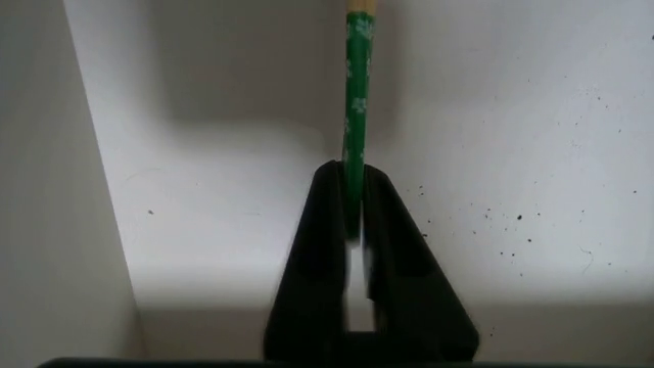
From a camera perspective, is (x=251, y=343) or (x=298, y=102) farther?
(x=251, y=343)

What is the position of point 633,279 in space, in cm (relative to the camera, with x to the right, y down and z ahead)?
(17.8, 5.6, 19.2)

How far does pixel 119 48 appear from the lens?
0.392 ft

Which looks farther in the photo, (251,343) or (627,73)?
(251,343)

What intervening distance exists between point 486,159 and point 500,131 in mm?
14

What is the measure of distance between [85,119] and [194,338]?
130 millimetres

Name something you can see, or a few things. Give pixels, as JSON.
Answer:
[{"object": "green chopstick", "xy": [357, 92]}]

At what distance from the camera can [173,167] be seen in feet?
0.465

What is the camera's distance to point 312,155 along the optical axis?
14.5cm

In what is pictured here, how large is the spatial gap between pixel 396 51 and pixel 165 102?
9.2 centimetres

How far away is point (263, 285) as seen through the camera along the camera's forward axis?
175mm

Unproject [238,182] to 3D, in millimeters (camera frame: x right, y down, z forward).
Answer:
(-38, 0, 148)

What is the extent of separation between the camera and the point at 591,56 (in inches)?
5.18

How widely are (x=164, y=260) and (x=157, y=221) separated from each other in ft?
0.075

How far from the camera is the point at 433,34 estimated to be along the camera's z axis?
12.5 centimetres

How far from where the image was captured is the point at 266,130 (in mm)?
138

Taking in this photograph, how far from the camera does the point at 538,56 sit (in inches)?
5.13
